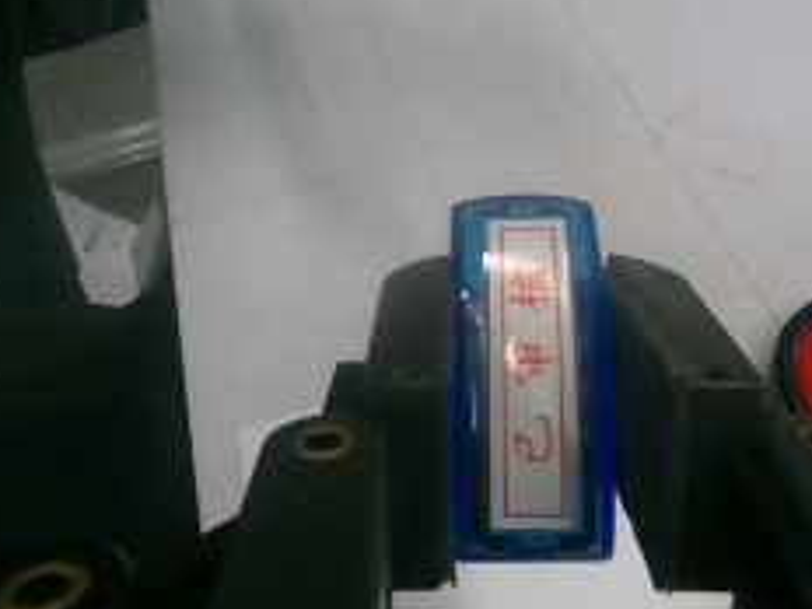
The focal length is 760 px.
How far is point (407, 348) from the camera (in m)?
0.082
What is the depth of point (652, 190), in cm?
29.8
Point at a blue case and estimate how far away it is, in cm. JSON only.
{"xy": [537, 400], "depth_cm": 8.9}
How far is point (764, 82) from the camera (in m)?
0.327
